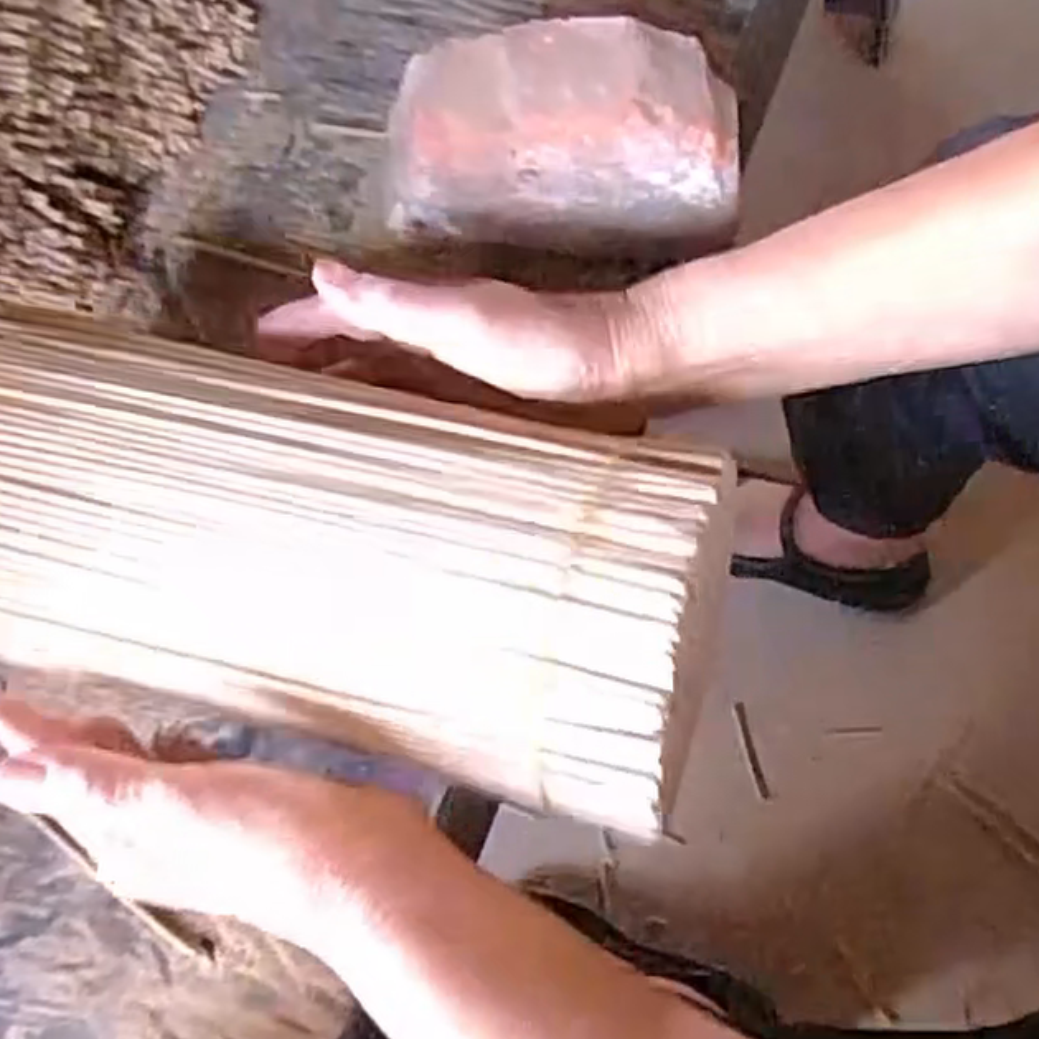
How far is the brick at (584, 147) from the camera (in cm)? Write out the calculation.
Endpoints: (385, 134), (739, 134)
Real span ≈ 16.1 cm
Apparent span = 739 − 385 = 354 px
Focal length ≈ 1100 px
Distance from the camera = focal length × real span ÷ apparent span = 1100 × 16.1 ÷ 354 = 50.0 cm
